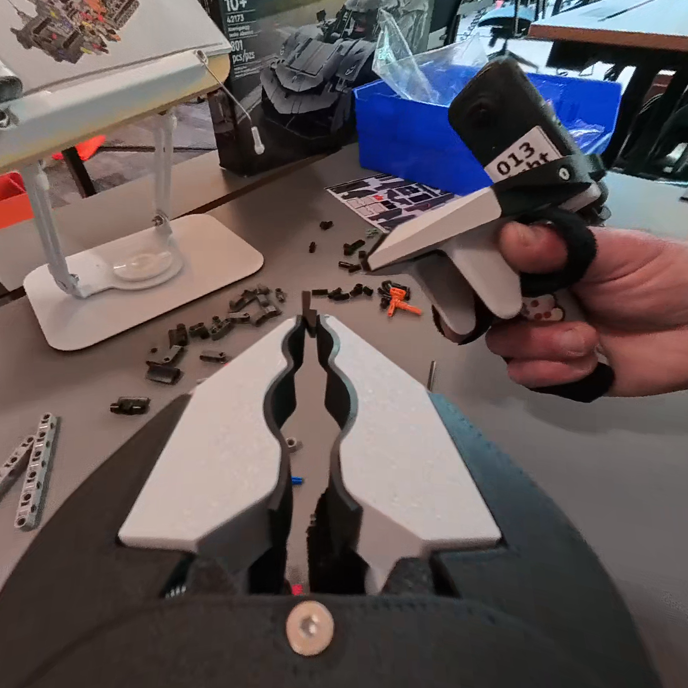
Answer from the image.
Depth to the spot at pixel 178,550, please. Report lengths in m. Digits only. 0.059
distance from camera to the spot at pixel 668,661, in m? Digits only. 0.195
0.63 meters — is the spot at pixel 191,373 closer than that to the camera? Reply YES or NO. YES
